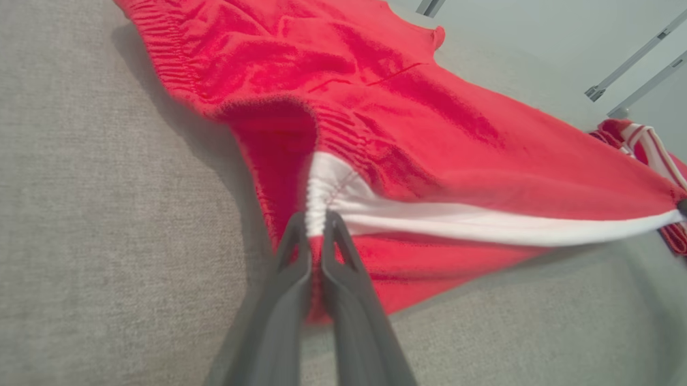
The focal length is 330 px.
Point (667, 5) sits 1.10 meters from the camera.
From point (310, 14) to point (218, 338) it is 0.21 meters.
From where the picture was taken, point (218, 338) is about 0.12 meters away.
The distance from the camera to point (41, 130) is 0.12 meters.
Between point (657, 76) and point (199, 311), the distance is 1.56 meters.
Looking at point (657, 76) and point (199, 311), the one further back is point (657, 76).
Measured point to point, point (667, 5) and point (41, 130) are 1.65 meters apart.
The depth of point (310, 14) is 0.23 meters.
